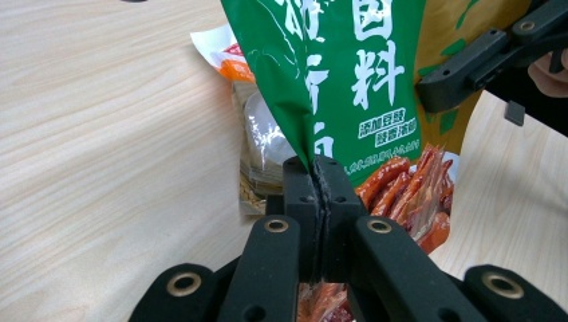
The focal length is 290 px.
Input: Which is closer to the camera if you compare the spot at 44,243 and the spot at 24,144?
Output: spot at 44,243
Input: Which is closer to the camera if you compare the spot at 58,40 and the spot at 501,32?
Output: spot at 501,32
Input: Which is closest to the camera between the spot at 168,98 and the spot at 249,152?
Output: spot at 249,152
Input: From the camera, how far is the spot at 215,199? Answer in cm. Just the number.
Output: 20.4
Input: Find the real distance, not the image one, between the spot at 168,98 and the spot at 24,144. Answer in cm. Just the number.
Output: 10.4
